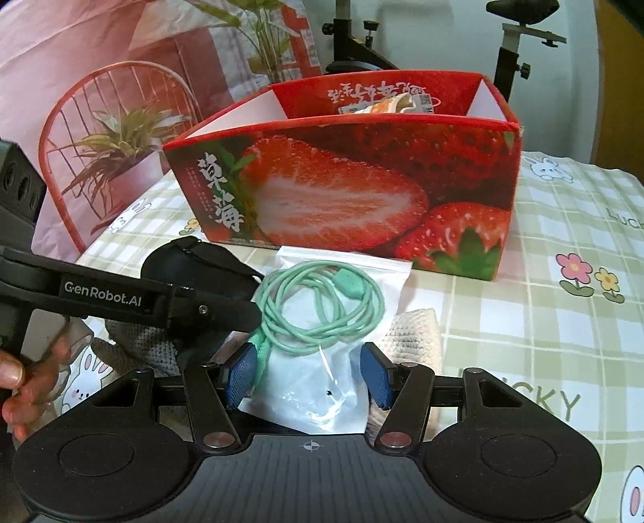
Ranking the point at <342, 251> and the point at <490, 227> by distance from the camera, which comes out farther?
the point at <342, 251>
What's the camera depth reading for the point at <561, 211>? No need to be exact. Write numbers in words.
twenty-four centimetres
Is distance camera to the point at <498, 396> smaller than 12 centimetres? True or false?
true
